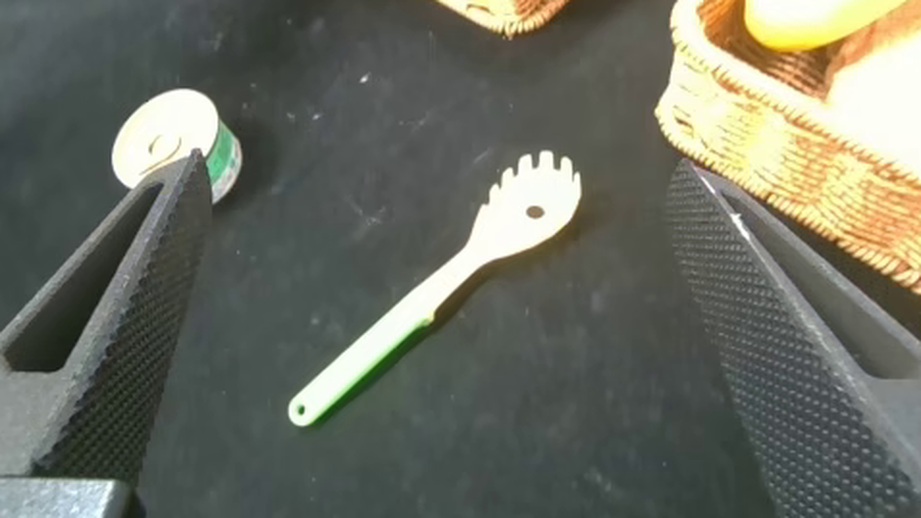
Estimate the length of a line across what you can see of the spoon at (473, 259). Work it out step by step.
Physical size ≈ 17.7 cm
Endpoints: (309, 424), (570, 163)
Size in the image = sqrt((570 - 309)^2 + (424 - 163)^2) = 369 px
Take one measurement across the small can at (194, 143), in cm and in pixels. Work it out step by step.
Physical size ≈ 7.0 cm
Endpoints: (121, 132), (239, 151)
Size in the image = sqrt((239 - 121)^2 + (151 - 132)^2) = 120 px
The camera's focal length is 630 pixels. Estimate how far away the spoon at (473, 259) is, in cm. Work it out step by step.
Depth = focal length * physical size / size in the image = 630 * 17.7 / 369 = 30.2 cm
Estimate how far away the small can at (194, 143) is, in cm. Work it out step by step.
Depth = focal length * physical size / size in the image = 630 * 7.0 / 120 = 36.8 cm
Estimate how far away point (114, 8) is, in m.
0.475
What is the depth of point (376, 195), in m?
0.337
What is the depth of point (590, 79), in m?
0.336
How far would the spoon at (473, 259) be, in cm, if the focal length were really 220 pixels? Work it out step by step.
Depth = focal length * physical size / size in the image = 220 * 17.7 / 369 = 10.6 cm
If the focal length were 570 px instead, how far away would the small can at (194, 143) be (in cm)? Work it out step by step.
Depth = focal length * physical size / size in the image = 570 * 7.0 / 120 = 33.2 cm
